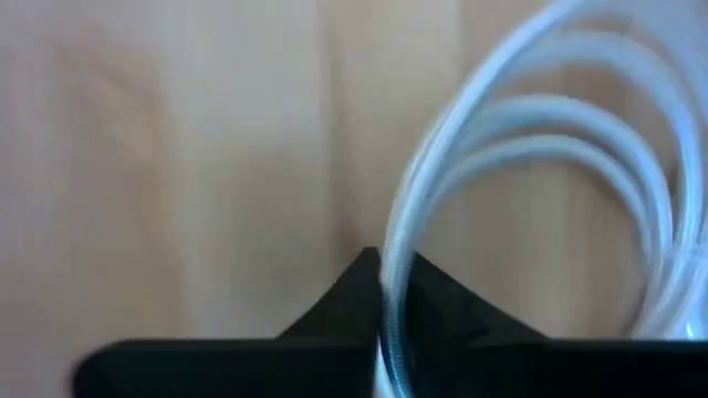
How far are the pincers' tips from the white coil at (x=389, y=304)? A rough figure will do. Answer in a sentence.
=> The straight-line distance between the gripper tips and the white coil at (x=389, y=304) is 2cm.
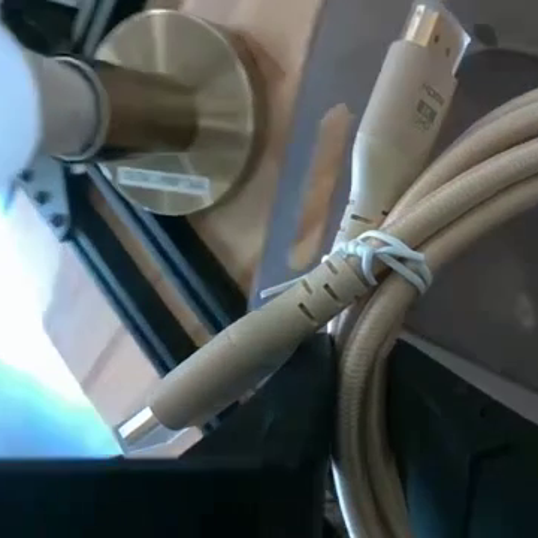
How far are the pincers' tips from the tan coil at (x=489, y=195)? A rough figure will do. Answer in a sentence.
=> The straight-line distance between the gripper tips and the tan coil at (x=489, y=195) is 5cm.
